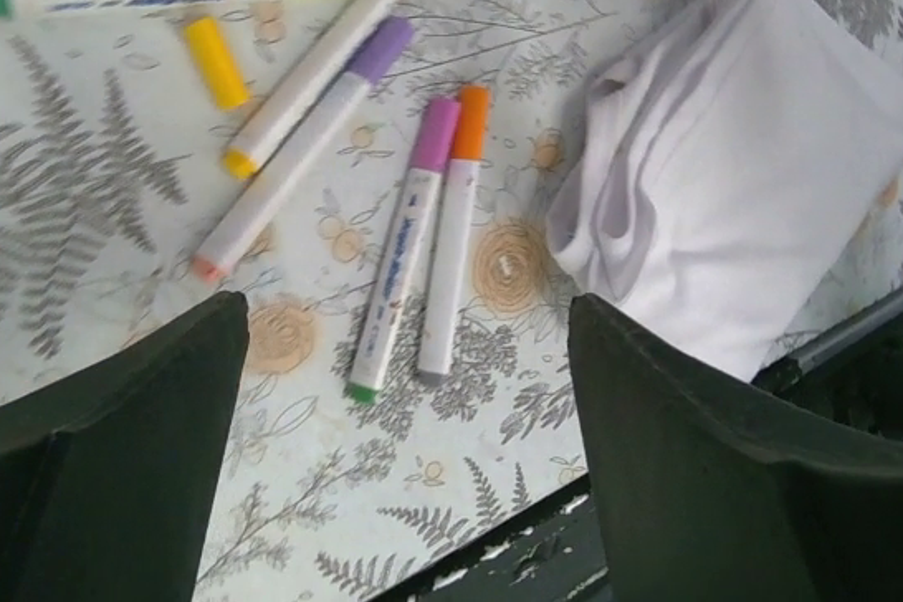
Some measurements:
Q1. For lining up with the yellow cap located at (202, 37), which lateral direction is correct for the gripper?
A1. left

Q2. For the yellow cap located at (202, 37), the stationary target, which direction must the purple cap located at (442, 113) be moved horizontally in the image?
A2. left

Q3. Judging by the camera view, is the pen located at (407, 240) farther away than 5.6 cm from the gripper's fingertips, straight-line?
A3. yes

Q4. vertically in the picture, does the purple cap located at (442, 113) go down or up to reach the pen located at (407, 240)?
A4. down

